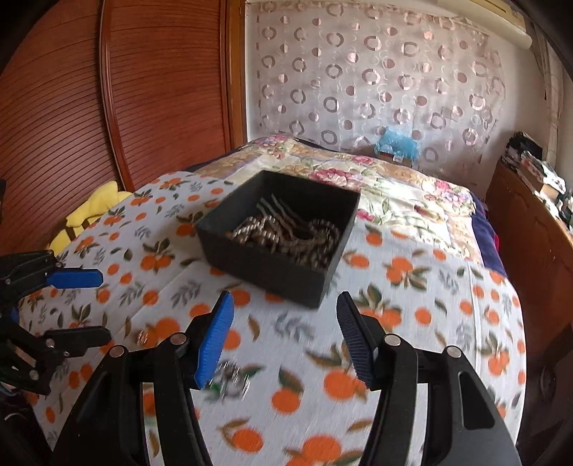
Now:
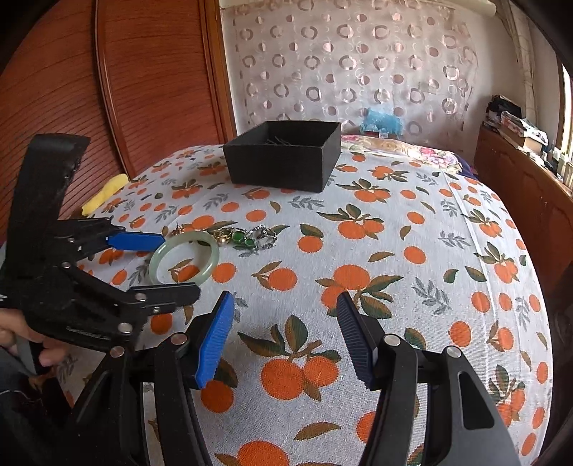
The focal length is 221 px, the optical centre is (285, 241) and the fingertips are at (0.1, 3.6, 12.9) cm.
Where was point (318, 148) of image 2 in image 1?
[318, 272]
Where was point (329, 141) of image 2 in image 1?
[339, 246]
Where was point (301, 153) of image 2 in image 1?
[293, 271]
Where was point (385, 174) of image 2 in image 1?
[402, 275]
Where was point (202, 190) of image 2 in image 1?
[174, 265]
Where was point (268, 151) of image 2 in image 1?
[249, 254]
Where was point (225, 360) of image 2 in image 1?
out of view
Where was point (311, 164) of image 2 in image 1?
[307, 283]
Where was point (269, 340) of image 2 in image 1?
out of view
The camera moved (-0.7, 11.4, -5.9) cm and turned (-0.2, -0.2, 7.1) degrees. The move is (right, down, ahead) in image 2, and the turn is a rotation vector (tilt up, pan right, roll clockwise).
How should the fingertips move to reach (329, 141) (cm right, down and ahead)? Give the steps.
Same point in image 1: (339, 246)
Lens distortion: too large to triangulate
Depth ≈ 23.7 cm
Right of the camera ≈ 5.2 cm
Down from the camera ≈ -11.8 cm
Offset = (right, down, depth) - fingertips = (5.2, -11.8, 23.7) - (0.1, 3.6, 12.9) = (5.1, -15.4, 10.8) cm
Between the fingers? no
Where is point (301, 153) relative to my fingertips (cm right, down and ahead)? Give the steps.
Same point in image 1: (293, 271)
Lens distortion: small
With the camera's turn undone = (293, 271) rotated by (0.2, 0.2, -7.1) degrees = (297, 269)
Shift in y = 269 - 153 = 116 px
Pixels from centre = 269 - 241 = 28 px
Depth = (focal length × move down - pixels from centre × move ahead) / shift = (221 × 11.4 - 28 × (-5.9)) / 116 = (2519.4 - (-165.2)) / 116 = 2684.6 / 116 = 23.1 cm
Right of the camera ≈ 1.8 cm
Down from the camera ≈ -9.7 cm
Offset = (right, down, depth) - fingertips = (1.8, -9.7, 23.1) - (0.1, 3.6, 12.9) = (1.7, -13.3, 10.2) cm
Between the fingers? no
